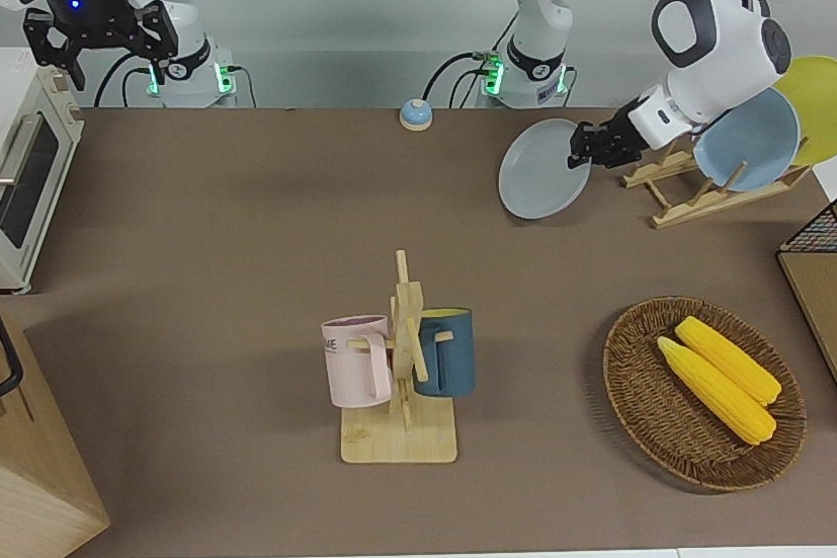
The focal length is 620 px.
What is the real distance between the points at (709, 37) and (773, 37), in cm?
7.0
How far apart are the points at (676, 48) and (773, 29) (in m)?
0.109
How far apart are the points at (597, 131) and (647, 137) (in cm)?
11.3
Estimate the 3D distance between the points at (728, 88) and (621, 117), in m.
0.157
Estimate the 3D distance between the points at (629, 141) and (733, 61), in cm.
18.4
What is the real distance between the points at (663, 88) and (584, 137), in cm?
13.5
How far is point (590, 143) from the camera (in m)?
1.007
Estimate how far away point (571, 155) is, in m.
1.043
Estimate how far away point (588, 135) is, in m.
0.966
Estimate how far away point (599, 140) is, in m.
0.974
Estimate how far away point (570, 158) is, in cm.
104.4
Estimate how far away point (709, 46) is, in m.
0.805
